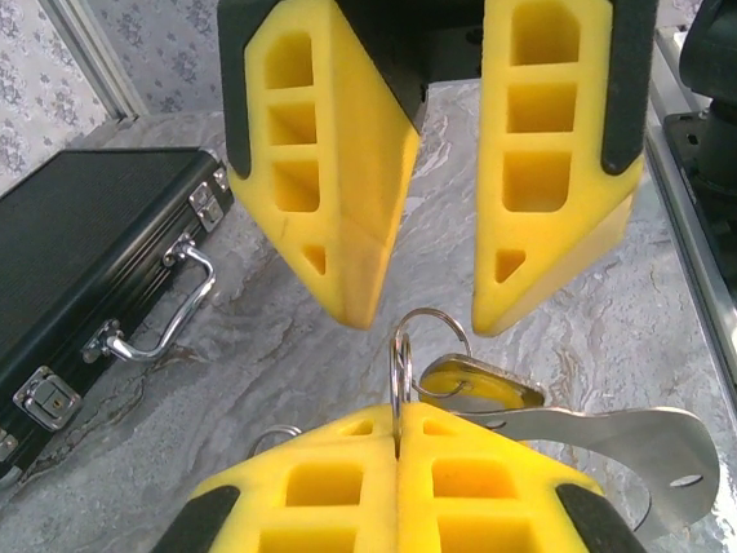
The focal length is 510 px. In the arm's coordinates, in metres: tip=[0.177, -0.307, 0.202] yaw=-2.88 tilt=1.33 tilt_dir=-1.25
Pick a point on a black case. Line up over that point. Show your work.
Black case: pixel (66, 252)
Where the gripper would land: below the picture
Gap right in the picture ≈ -0.280 m
Gap up in the picture ≈ 0.238 m
Picture right, in the arm's axes = (cos(yaw), sin(yaw)) = (cos(-2.88), sin(-2.88)) = (-0.966, -0.259)
Picture up, in the arm's axes = (-sin(yaw), cos(yaw)) = (0.259, -0.966)
Move = gap right · picture right + gap up · picture up = -0.280 · (-0.966, -0.259) + 0.238 · (0.259, -0.966) = (0.332, -0.157) m
New position = tip + move = (0.177, -0.307) + (0.332, -0.157) = (0.509, -0.464) m
Distance to move = √(0.332² + (-0.157)²) = 0.367 m
Lined up to begin with (within 0.02 m)? 0.367 ≥ 0.02, so no
